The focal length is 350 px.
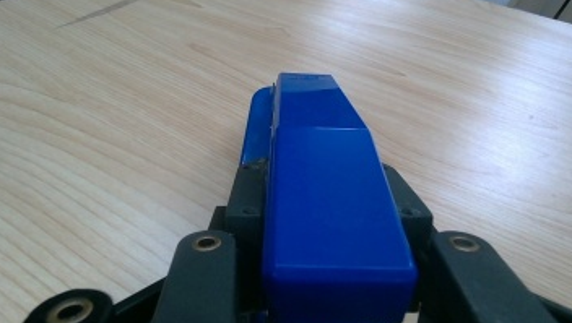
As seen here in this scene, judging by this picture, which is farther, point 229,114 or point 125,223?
point 229,114

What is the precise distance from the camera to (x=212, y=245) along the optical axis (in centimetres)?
7.1

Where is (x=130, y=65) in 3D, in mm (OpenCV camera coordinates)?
(-101, -62, 231)

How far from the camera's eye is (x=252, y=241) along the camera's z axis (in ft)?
0.254

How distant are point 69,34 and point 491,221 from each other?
292 millimetres

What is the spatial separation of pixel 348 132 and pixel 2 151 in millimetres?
174

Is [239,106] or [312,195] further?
[239,106]

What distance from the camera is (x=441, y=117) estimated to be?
0.712ft

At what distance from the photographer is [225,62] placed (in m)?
0.242

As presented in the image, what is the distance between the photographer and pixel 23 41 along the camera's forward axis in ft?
0.796

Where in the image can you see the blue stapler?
(320, 211)

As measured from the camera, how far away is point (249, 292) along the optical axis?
0.251 feet

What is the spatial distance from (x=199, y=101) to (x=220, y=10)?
4.89 inches

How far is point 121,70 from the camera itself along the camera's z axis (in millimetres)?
226

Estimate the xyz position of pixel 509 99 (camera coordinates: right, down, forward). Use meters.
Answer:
(0.150, -0.041, 0.237)

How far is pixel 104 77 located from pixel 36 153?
69mm

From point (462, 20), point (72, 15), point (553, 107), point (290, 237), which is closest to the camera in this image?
point (290, 237)

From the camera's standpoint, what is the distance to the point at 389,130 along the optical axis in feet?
0.671
